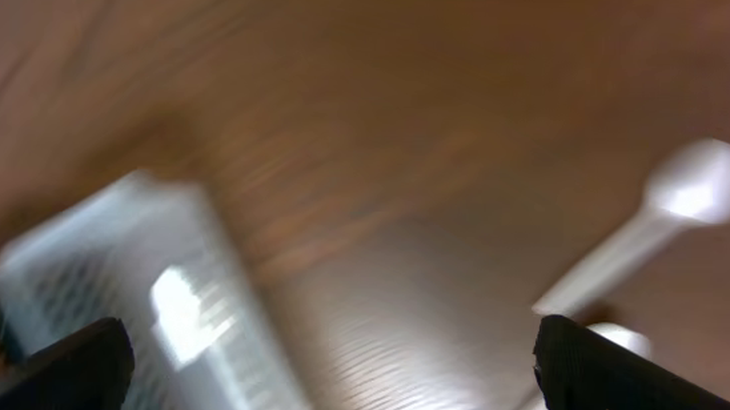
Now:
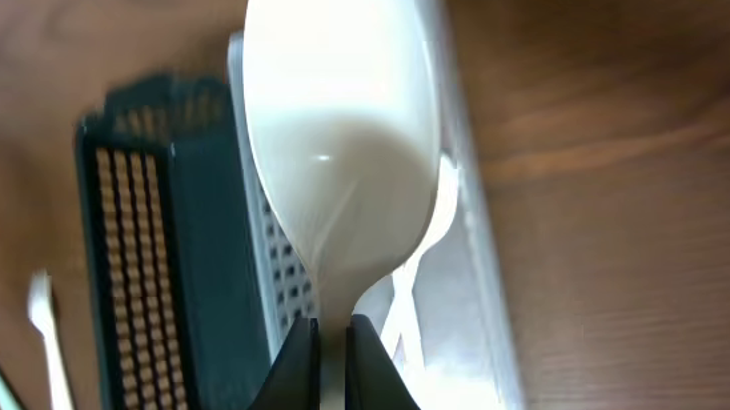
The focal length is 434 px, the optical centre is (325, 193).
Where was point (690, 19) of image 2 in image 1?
[353, 123]
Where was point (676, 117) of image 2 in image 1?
[368, 199]
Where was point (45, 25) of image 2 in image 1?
out of view
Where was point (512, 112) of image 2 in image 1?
[258, 223]
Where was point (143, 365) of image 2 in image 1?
out of view
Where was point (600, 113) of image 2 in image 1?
[318, 209]
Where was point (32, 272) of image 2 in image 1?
out of view
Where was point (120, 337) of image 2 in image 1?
out of view
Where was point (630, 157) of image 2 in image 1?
[349, 237]
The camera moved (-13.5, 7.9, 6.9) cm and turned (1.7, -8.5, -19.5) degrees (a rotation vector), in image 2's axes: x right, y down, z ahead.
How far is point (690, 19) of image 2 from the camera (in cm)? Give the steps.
Same point in image 1: (353, 123)
Lens distortion: small
Corrected for the turn = (353, 123) rotated by (-1.7, 8.5, 19.5) degrees = (438, 159)
Parallax in x = 438 - 690 = -252 px
Pixels from centre = 438 - 325 = 113 px
Depth = (focal length * move right - pixels from centre * move ahead) / parallax = (434 * (-13.5) - 113 * 6.9) / (-252) = (-5859 - 779.7) / (-252) = -6638.7 / (-252) = 26.3 cm
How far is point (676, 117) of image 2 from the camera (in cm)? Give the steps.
Same point in image 1: (368, 199)
Lens distortion: small
Corrected for the turn = (368, 199) rotated by (-1.7, 8.5, 19.5) degrees = (426, 237)
Parallax in x = 426 - 676 = -250 px
Pixels from centre = 426 - 325 = 101 px
Depth = (focal length * move right - pixels from centre * move ahead) / parallax = (434 * (-13.5) - 101 * 6.9) / (-250) = (-5859 - 696.9) / (-250) = -6555.9 / (-250) = 26.2 cm
